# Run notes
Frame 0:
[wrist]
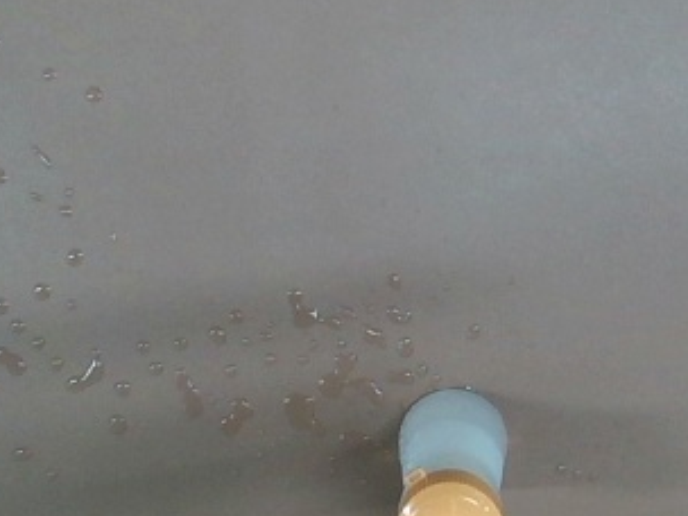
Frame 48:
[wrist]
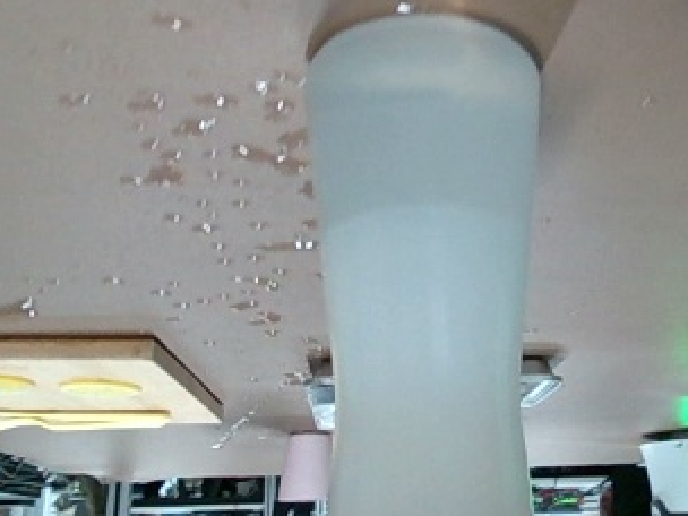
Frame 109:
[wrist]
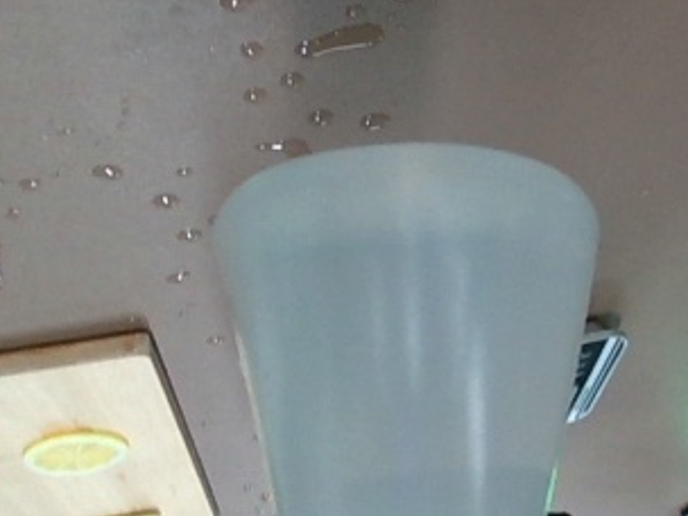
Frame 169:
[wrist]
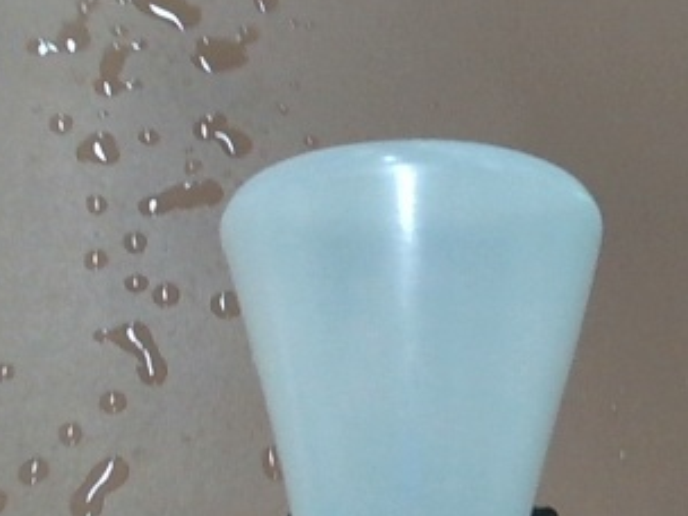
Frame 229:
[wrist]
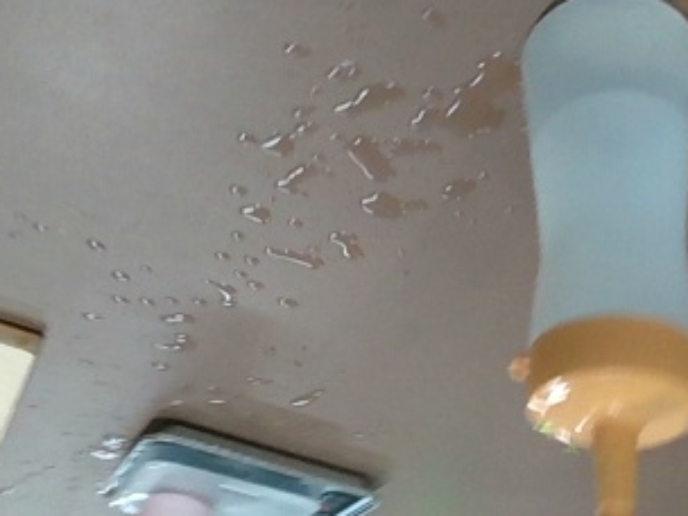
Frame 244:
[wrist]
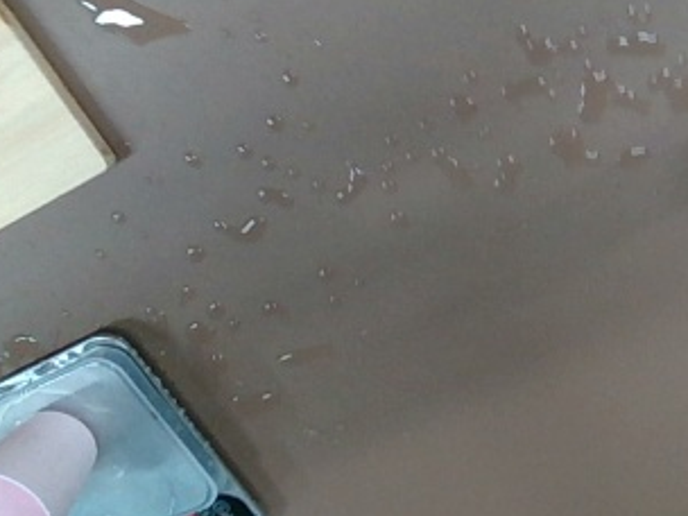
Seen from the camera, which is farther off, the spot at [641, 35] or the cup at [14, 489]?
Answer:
I think the cup at [14, 489].
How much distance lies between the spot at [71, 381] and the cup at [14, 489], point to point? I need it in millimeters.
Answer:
Estimated: 87 mm.
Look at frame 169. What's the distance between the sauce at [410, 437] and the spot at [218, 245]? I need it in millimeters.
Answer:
About 262 mm.
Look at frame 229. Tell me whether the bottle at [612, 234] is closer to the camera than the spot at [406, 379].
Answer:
Yes.
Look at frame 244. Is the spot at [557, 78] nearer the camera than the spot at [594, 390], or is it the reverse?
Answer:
Going with the spot at [557, 78].
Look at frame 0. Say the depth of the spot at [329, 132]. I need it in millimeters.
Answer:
It's about 574 mm away.
